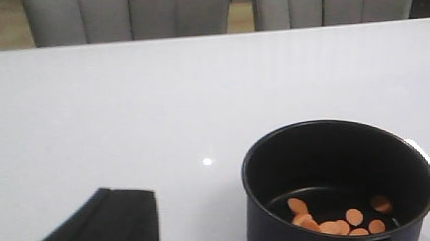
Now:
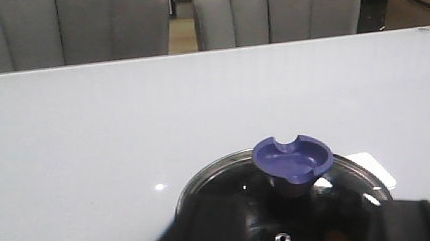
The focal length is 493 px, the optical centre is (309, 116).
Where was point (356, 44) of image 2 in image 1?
[408, 29]
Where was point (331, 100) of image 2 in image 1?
[380, 81]
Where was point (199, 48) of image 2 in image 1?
[256, 28]
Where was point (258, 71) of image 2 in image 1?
[312, 52]
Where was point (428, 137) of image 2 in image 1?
out of view
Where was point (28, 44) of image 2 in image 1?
[101, 22]
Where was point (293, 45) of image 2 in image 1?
[346, 29]
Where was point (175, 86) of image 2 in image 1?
[236, 63]
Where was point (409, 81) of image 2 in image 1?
out of view
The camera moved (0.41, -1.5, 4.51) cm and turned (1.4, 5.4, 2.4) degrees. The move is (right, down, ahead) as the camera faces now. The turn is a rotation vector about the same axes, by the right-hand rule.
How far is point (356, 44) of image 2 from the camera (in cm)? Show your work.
Same point in image 1: (408, 29)
Lens distortion: small
With the camera's turn undone = (408, 29) rotated by (-1.4, -5.4, -2.4) degrees = (357, 39)
Parallax in y = 39 - 44 = -5 px, too small to triangulate
Estimated depth ≈ 97.3 cm
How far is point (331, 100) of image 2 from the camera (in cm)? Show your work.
Same point in image 1: (380, 81)
Lens distortion: small
With the camera's turn undone = (380, 81) rotated by (-1.4, -5.4, -2.4) degrees = (332, 91)
Parallax in y = 91 - 100 = -9 px, too small to triangulate
Estimated depth ≈ 75.6 cm
